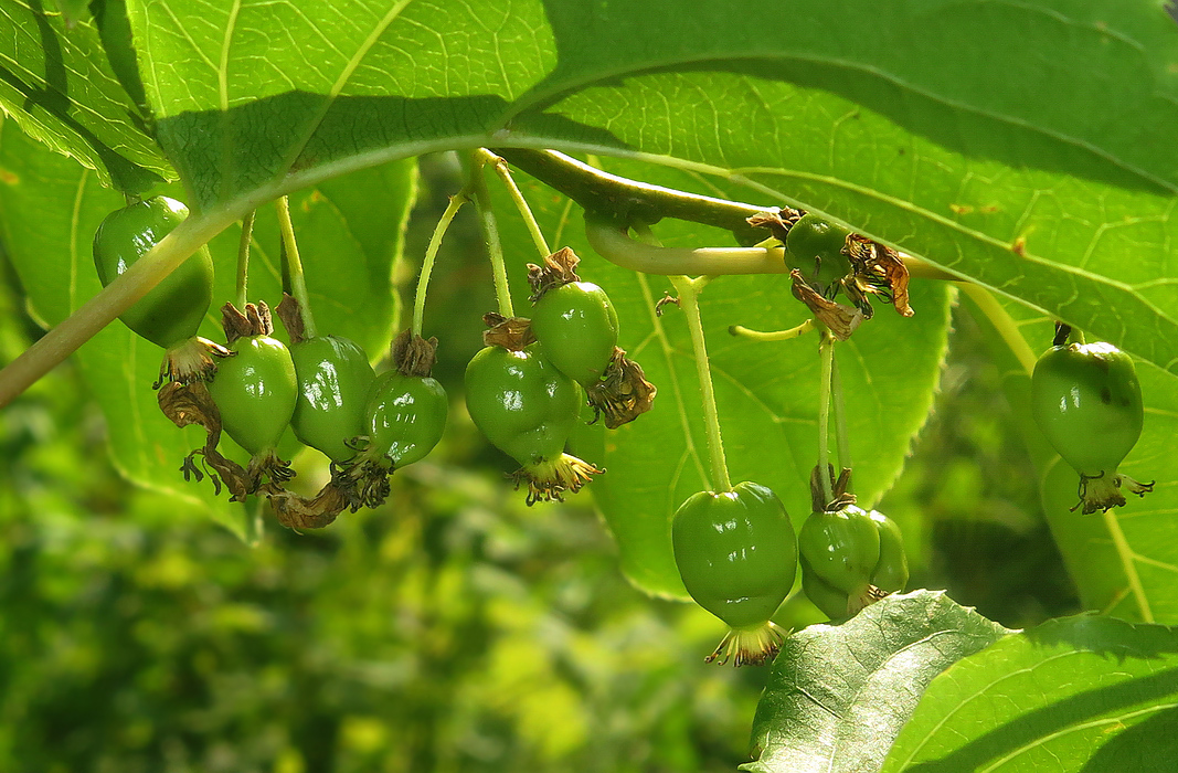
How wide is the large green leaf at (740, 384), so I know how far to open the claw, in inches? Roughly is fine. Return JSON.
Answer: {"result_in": 3}
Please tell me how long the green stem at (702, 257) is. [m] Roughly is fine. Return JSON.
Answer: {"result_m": 0.05}
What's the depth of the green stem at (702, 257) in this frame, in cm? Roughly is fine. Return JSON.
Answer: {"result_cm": 22}
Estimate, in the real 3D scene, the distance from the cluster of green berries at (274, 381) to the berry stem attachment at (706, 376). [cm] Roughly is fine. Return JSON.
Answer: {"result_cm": 6}
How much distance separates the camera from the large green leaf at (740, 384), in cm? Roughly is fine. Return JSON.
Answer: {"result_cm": 28}
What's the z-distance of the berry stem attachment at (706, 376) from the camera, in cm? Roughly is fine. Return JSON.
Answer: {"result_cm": 24}
